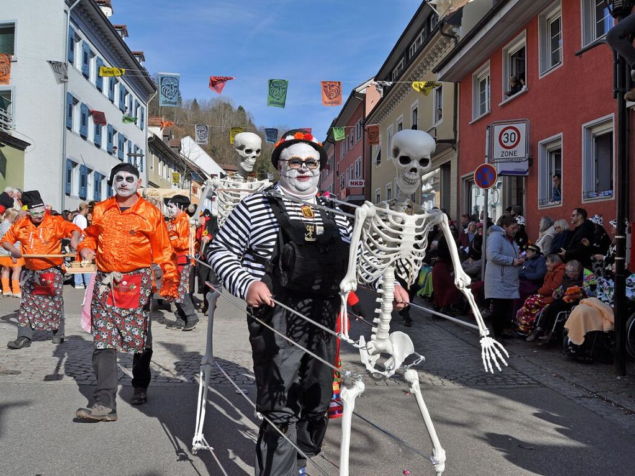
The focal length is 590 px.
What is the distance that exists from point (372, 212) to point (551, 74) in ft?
42.0

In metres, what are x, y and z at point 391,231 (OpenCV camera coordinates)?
(0.34, -0.03, 2.69)

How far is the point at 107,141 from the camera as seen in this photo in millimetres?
33219

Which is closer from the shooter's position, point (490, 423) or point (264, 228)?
point (264, 228)

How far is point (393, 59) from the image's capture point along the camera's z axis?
101ft

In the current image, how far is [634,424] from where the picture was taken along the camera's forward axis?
4953mm

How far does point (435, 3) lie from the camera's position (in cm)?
2297

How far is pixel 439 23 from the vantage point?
67.9ft

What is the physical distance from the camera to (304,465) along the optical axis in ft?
11.4

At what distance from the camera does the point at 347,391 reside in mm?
2480

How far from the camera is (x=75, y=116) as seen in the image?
27.7m

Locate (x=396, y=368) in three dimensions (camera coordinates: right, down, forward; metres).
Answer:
(0.35, 0.58, 2.61)

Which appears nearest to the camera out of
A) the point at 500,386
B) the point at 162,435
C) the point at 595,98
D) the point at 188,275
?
the point at 162,435

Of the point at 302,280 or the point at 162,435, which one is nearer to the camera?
the point at 302,280

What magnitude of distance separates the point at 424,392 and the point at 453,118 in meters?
15.8

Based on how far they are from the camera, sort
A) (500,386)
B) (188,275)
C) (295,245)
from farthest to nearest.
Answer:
(188,275) → (500,386) → (295,245)

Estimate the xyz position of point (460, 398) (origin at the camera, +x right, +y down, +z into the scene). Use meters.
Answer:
(1.37, 1.53, 5.68)

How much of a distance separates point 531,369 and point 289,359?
473 cm

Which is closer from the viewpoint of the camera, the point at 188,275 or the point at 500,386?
the point at 500,386

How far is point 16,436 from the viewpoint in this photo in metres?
4.36

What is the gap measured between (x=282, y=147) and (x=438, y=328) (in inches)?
286

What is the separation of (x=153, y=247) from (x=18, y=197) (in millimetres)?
13487

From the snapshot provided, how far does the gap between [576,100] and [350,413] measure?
473 inches
